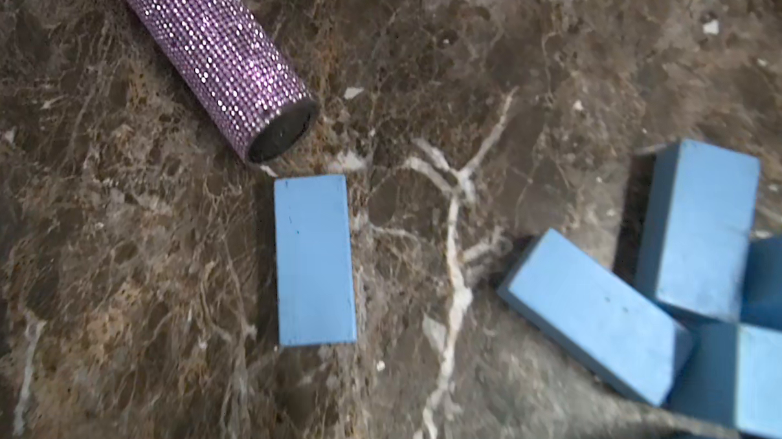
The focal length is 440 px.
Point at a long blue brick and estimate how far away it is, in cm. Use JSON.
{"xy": [758, 381], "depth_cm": 13.3}
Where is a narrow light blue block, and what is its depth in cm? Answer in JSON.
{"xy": [309, 201], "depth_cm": 17.0}
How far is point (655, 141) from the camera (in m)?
0.181
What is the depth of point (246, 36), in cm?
16.4
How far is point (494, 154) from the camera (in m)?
0.184
